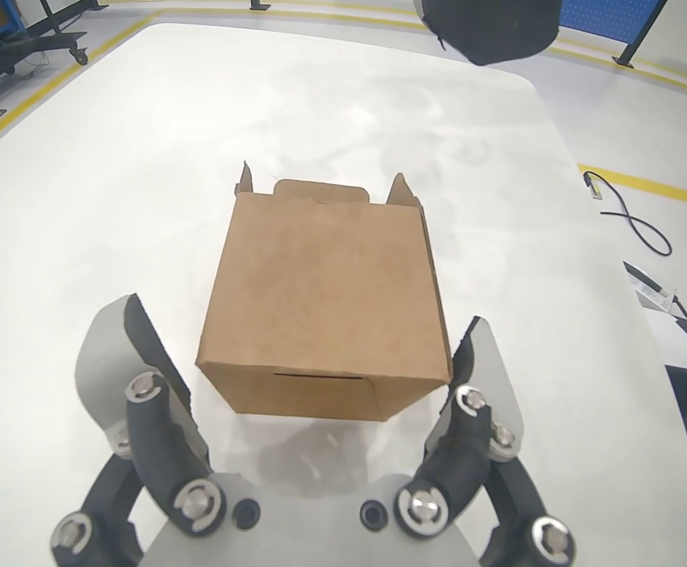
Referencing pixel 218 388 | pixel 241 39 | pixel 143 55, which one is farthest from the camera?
pixel 241 39

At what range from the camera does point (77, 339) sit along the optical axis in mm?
159

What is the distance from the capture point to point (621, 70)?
2315 millimetres

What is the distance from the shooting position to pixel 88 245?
0.198 metres

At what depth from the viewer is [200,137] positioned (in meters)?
0.287

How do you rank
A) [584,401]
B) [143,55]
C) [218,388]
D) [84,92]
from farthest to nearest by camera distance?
[143,55], [84,92], [584,401], [218,388]

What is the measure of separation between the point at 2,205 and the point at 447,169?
0.396 meters

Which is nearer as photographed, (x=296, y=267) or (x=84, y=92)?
(x=296, y=267)

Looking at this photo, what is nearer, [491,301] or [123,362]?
[123,362]

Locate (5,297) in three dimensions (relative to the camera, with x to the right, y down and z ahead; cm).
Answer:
(-22.3, 0.8, 16.5)

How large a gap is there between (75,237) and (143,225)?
4.9 centimetres

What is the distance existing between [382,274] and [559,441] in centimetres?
15.0

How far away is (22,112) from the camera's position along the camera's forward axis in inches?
53.26

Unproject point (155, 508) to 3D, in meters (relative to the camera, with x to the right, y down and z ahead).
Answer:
(-0.088, 0.106, 0.121)

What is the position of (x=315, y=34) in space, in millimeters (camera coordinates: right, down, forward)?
(-196, -1752, 2132)

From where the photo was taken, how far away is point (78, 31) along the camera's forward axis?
2.044 m

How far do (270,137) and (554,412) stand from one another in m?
0.321

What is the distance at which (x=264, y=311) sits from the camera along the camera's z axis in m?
0.103

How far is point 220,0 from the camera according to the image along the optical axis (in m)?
2.368

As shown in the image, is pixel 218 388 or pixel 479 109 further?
pixel 479 109

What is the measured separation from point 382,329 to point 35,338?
206 mm

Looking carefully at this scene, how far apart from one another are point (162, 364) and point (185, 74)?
1.376 ft

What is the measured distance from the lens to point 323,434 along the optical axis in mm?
152
